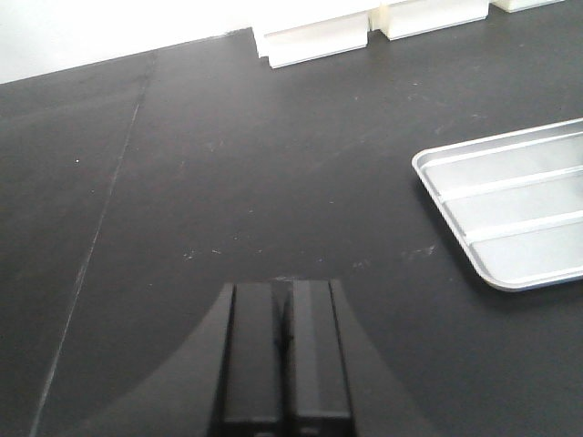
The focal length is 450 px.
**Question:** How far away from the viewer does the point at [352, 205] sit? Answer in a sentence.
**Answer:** Measured from the camera, the point at [352, 205] is 0.340 m away.

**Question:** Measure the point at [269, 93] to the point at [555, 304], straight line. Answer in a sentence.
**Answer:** A string stretched from the point at [269, 93] to the point at [555, 304] would measure 0.379 m.

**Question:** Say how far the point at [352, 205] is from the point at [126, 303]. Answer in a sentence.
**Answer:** The distance separating the point at [352, 205] and the point at [126, 303] is roughly 0.176 m.

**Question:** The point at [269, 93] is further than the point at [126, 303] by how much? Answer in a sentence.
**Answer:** The distance from the camera to the point at [269, 93] exceeds that to the point at [126, 303] by 0.228 m.

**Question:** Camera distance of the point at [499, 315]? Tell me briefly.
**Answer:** The point at [499, 315] is at a depth of 0.244 m.

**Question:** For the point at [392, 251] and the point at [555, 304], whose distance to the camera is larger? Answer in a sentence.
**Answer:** Comparing the point at [555, 304] and the point at [392, 251], the more distant object is the point at [392, 251].

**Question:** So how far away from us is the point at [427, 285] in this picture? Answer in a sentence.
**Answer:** The z-distance from the camera to the point at [427, 285] is 0.268 m.

